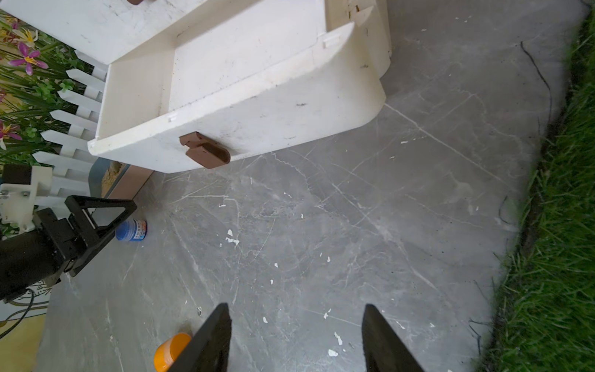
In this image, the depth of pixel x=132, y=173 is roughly 40.2 cm.
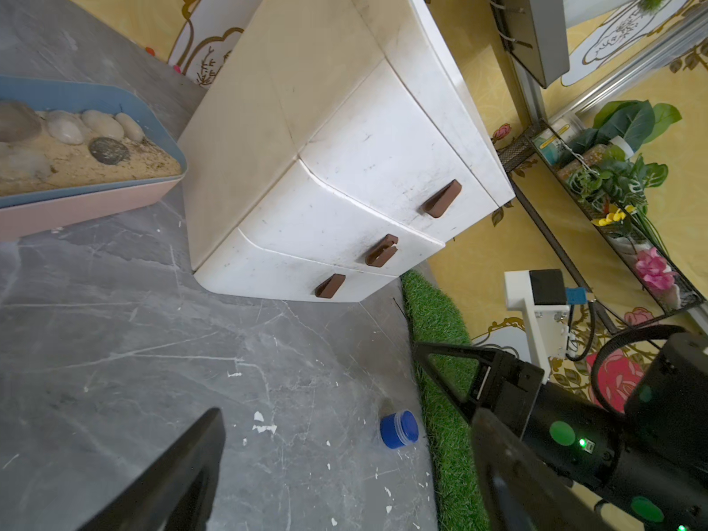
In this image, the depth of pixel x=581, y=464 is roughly 23.5 cm.
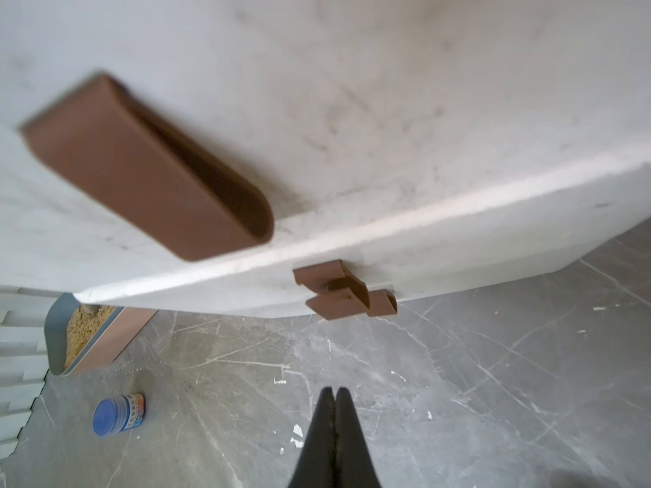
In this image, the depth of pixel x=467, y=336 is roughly 20.0 cm.
